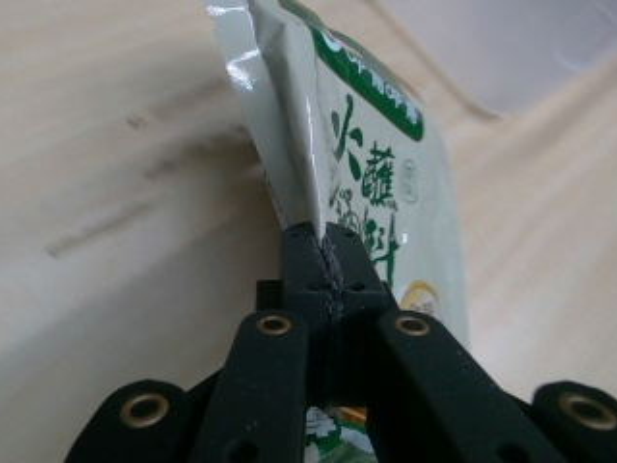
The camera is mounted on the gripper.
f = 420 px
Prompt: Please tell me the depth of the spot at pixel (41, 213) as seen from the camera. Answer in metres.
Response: 0.145 m

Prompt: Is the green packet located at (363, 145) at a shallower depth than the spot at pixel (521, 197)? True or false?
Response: True

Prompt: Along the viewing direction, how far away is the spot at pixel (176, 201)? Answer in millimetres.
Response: 164 mm

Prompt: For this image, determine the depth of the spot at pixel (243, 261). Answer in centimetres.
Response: 16.4 cm

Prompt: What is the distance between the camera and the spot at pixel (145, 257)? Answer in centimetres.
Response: 15.2 cm

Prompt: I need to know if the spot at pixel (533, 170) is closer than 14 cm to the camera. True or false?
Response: False

